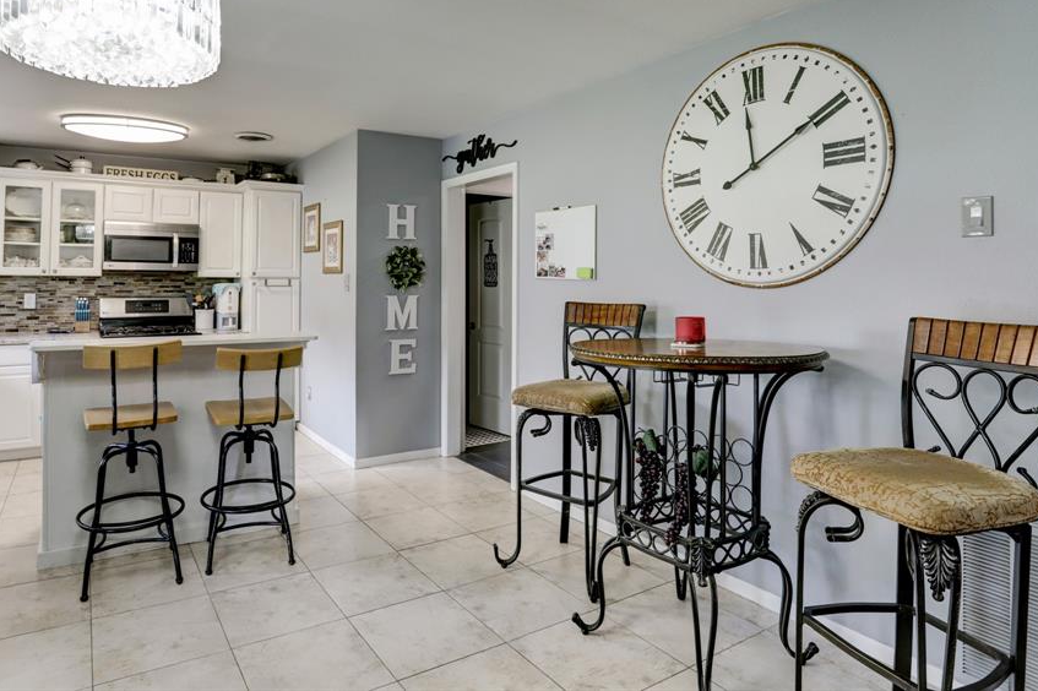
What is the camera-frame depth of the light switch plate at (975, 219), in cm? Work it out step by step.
Opposite edges: (977, 196), (977, 237)
Physical size parallel to the image plane ≈ 13.2 cm
Size in the image = 237 - 196 = 41 px
Focal length ≈ 660 px
Depth = focal length * physical size / size in the image = 660 * 13.2 / 41 = 212.5 cm
